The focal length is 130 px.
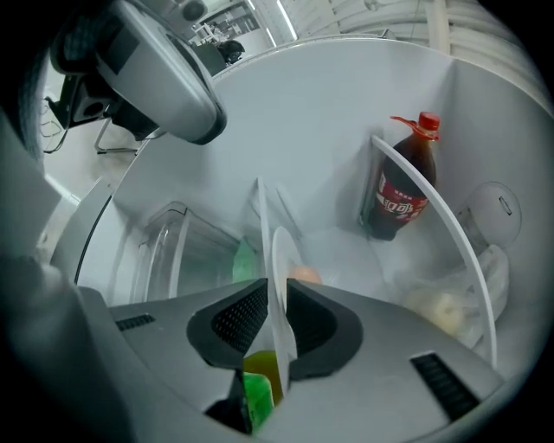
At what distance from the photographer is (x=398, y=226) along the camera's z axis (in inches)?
8.55

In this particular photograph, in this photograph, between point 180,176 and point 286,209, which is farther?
point 286,209

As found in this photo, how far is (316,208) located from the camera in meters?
0.304

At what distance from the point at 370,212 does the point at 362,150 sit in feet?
0.557

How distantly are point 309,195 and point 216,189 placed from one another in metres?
0.179

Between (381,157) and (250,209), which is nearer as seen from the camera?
(381,157)

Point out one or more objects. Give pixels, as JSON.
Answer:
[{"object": "cola bottle", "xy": [400, 186]}, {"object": "egg", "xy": [305, 275]}, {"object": "plate", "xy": [281, 260]}]

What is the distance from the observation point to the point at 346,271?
32.3 cm

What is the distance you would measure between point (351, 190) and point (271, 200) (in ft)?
0.589

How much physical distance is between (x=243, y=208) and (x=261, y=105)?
0.190 metres

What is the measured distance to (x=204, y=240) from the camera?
315mm

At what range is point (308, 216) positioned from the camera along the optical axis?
1.070 ft

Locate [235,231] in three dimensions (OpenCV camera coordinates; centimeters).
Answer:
(-11.0, 3.4, 33.6)

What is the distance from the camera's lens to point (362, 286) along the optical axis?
0.941 feet

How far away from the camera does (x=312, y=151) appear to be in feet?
0.604

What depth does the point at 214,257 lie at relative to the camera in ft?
1.272

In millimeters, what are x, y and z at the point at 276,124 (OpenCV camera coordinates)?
(-1, -121, 146)

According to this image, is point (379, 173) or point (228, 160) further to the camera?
point (379, 173)
